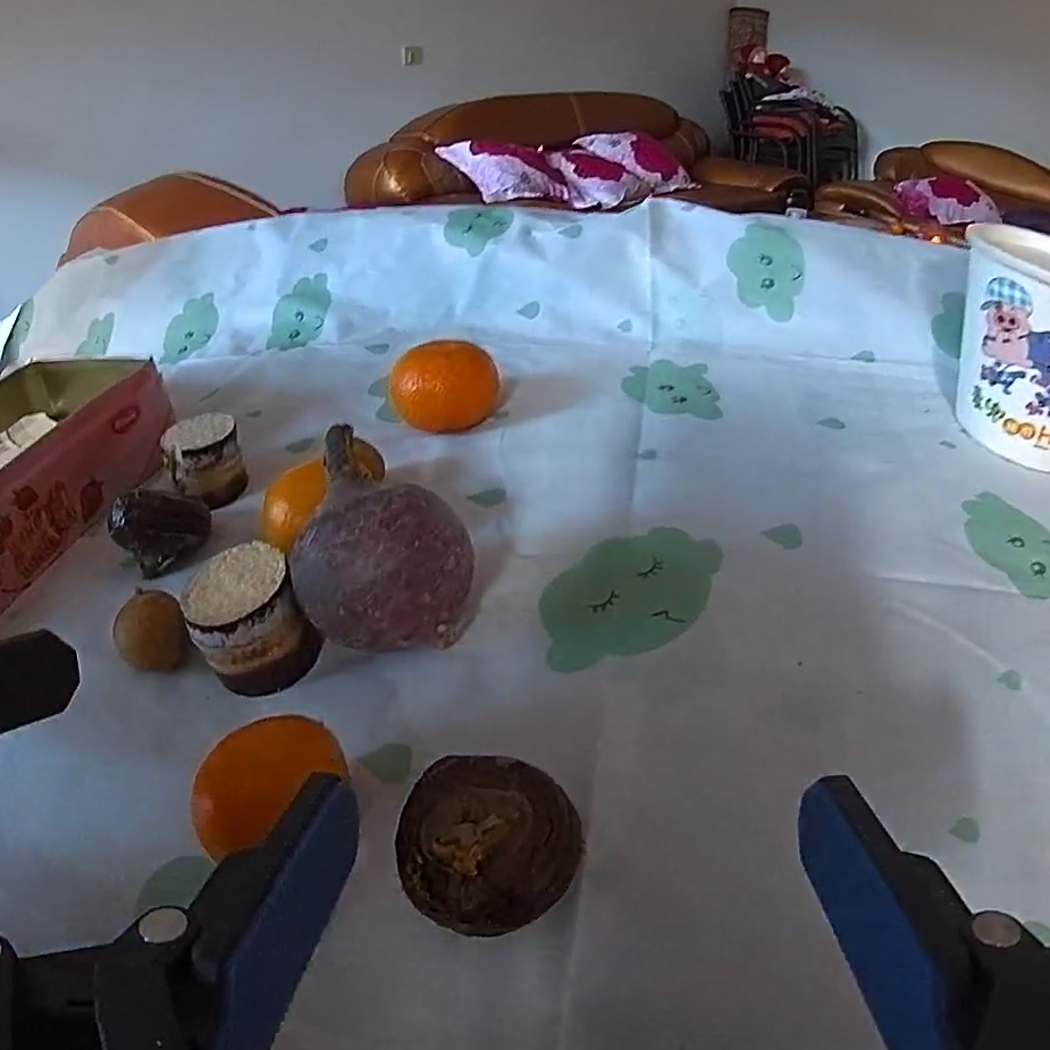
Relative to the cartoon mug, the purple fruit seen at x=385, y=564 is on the left in the image.
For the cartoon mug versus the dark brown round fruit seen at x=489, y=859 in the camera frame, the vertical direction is up.
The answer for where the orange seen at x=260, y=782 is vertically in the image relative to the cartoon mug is down.
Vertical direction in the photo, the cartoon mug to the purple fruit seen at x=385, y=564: down.
